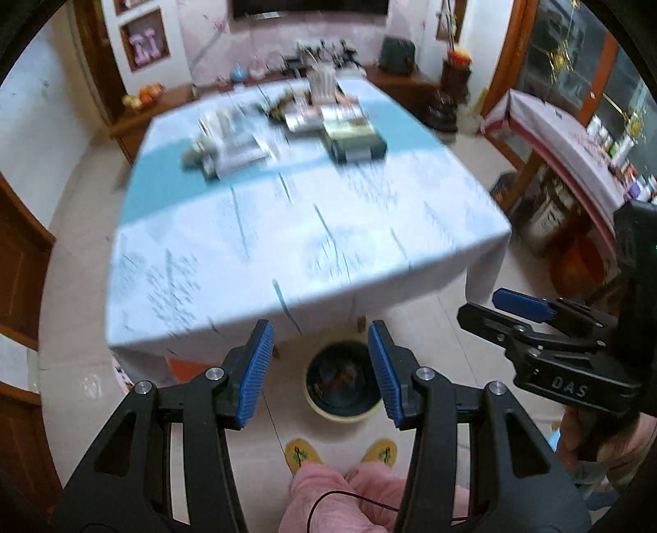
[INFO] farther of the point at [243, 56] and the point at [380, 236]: the point at [243, 56]
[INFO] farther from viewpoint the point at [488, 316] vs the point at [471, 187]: the point at [471, 187]
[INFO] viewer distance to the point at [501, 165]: 161.9 cm
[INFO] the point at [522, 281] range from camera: 105.7 cm
